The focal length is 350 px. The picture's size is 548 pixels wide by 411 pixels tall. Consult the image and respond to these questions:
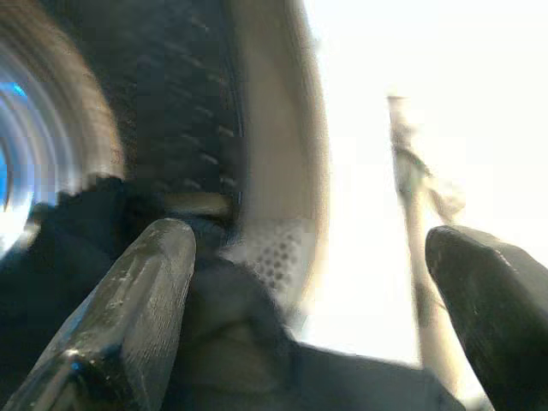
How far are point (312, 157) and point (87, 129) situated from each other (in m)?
0.45

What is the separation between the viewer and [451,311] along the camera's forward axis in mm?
86

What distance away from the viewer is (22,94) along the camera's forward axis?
514 mm

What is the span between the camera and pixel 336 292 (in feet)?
0.88

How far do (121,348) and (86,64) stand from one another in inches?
22.78

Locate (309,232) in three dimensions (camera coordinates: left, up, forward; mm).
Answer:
(-27, -23, 289)

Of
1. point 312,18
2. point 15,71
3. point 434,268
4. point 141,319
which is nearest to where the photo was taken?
point 141,319

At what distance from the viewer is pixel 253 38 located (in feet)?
0.91

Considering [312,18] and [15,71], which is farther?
[15,71]

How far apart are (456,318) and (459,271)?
11mm

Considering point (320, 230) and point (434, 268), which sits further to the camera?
point (320, 230)

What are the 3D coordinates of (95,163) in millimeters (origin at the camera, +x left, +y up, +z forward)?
(298, 68, 568)

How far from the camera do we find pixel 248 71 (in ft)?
0.99

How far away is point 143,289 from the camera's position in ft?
0.21

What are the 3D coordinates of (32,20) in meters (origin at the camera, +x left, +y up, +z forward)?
(0.332, 0.250, 0.469)

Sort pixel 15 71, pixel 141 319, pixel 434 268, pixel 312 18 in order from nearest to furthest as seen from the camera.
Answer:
pixel 141 319 < pixel 434 268 < pixel 312 18 < pixel 15 71

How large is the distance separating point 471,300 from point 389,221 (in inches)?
9.84

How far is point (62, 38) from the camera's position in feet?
1.61

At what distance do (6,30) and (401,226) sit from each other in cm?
56.3

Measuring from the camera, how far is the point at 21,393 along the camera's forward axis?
53 mm

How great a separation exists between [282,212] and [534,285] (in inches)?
9.93

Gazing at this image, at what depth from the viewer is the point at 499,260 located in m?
0.07

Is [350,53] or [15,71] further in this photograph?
[15,71]
